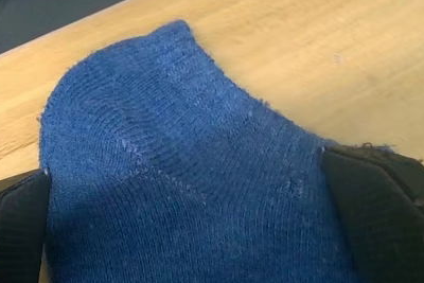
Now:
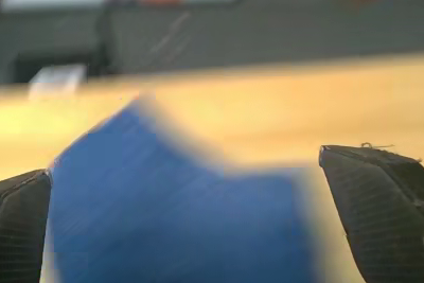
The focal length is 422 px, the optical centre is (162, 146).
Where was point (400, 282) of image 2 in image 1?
on the gripper
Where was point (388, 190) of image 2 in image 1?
on the gripper
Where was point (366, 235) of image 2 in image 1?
on the gripper
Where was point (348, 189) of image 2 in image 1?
on the gripper
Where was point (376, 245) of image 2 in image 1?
on the gripper
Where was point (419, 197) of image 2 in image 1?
on the gripper
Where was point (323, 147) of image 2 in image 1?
on the gripper
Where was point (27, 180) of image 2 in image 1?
on the gripper
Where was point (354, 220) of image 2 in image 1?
on the gripper
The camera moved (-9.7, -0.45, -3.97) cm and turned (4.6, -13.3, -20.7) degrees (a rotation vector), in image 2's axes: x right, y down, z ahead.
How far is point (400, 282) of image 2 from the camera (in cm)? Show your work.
Same point in image 1: it moves with the camera, so can't triangulate
Depth by eye ≈ 7.2 cm
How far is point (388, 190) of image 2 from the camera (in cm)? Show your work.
Same point in image 1: it moves with the camera, so can't triangulate
Depth by eye ≈ 7.6 cm
